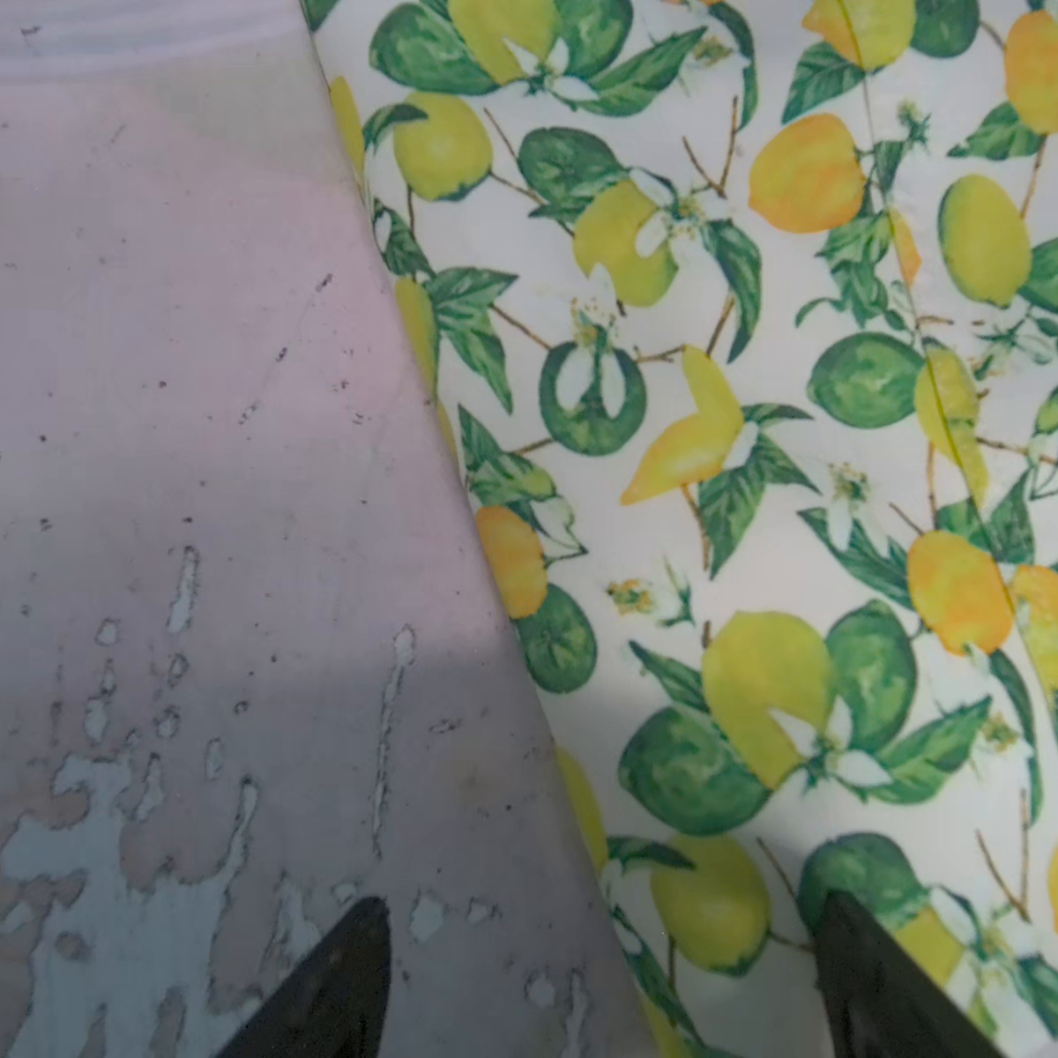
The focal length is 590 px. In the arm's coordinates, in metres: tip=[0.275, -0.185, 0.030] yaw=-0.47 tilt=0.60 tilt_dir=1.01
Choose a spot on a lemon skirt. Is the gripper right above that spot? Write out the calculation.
Lemon skirt: at (967, 478)
Where the gripper would land: (588, 868)
Error right in the image ≈ 0.077 m
Error up in the image ≈ 0.072 m
Image right, in the arm's axes = (cos(yaw), sin(yaw)) = (cos(-0.47), sin(-0.47)) = (0.892, -0.453)
Image up, in the arm's axes = (-sin(yaw), cos(yaw)) = (0.453, 0.892)
Move = error right × image right + error up × image up = 0.077 × (0.892, -0.453) + 0.072 × (0.453, 0.892) = (0.101, 0.029) m
Target = tip + move = (0.275, -0.185) + (0.101, 0.029) = (0.376, -0.156) m
Distance to move = √(0.101² + 0.029²) = 0.105 m
Lined up (within 0.02 m)? 0.105 ≥ 0.02, so no
